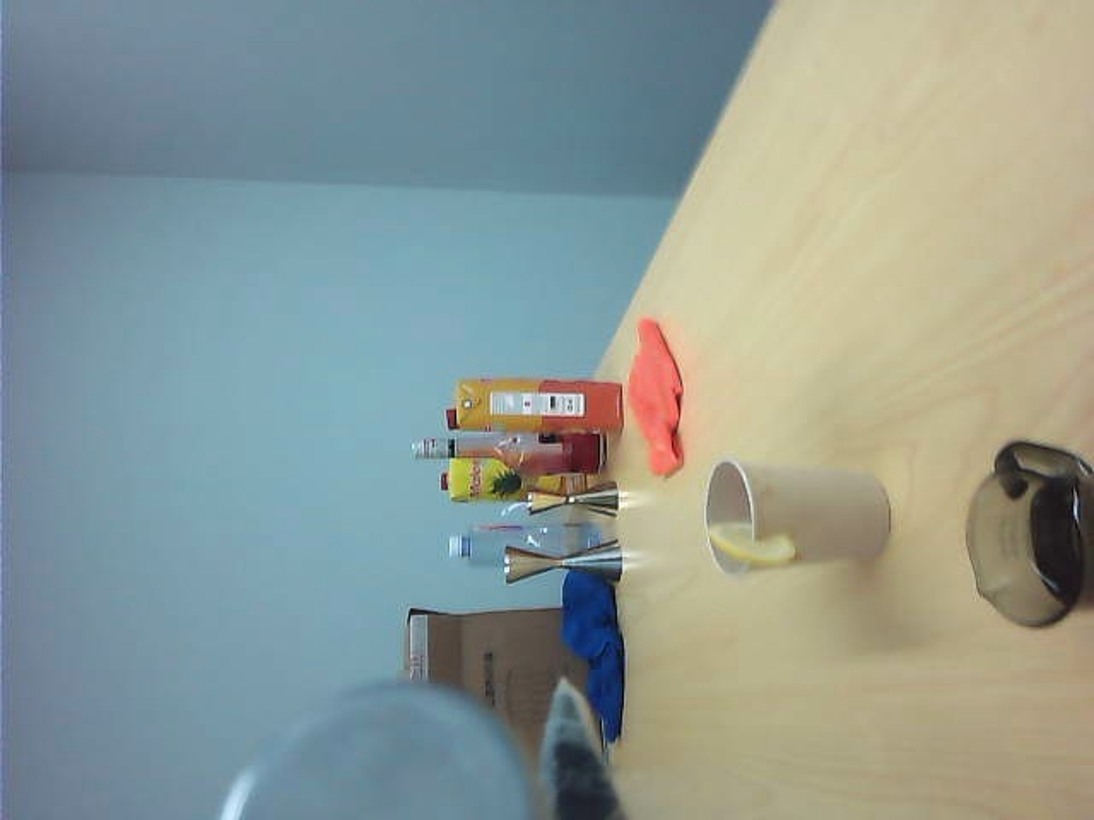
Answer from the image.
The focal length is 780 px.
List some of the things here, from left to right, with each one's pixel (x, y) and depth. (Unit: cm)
yellow pineapple juice carton: [465, 479], 129.7 cm
clear plastic bottle: [484, 544], 116.2 cm
cardboard box: [513, 661], 124.1 cm
clear plastic bottle: [530, 453], 118.6 cm
blue cloth: [590, 627], 115.6 cm
metal jigger: [602, 499], 114.0 cm
metal jigger: [604, 559], 111.1 cm
red cloth: [655, 381], 88.9 cm
lemon slice: [734, 540], 43.6 cm
white cup: [826, 513], 46.1 cm
dark glass mug: [1029, 535], 31.7 cm

